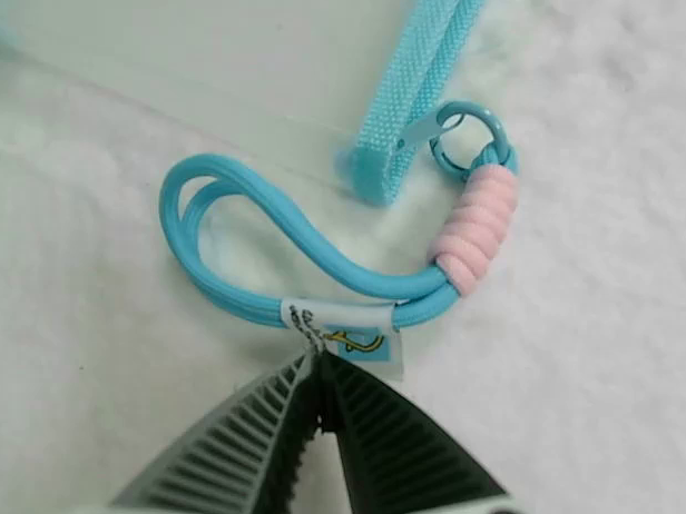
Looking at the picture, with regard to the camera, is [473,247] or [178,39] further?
[178,39]

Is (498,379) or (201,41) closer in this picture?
(498,379)

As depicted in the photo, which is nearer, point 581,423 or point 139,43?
point 581,423

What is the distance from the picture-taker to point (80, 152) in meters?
0.160

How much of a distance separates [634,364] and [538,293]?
0.027m

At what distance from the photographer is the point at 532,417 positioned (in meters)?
0.121

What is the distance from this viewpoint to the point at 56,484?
0.473ft

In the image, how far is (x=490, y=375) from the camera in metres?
0.124

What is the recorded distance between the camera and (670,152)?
124 millimetres

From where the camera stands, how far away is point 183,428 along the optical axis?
0.452ft

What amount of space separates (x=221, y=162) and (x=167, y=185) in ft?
0.065

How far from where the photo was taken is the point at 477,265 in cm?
11.4

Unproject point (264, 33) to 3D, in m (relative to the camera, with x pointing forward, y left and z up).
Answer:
(0.151, 0.024, 0.067)

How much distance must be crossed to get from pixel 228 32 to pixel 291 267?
0.250ft

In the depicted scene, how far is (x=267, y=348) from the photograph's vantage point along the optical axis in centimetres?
13.7

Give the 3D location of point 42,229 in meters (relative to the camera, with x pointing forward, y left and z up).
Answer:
(0.158, 0.094, 0.009)

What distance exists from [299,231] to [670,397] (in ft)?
0.308

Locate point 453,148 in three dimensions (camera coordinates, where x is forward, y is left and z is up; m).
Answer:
(0.134, -0.030, 0.029)

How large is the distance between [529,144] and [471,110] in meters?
0.019

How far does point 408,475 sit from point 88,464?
103 mm

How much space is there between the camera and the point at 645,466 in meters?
0.115
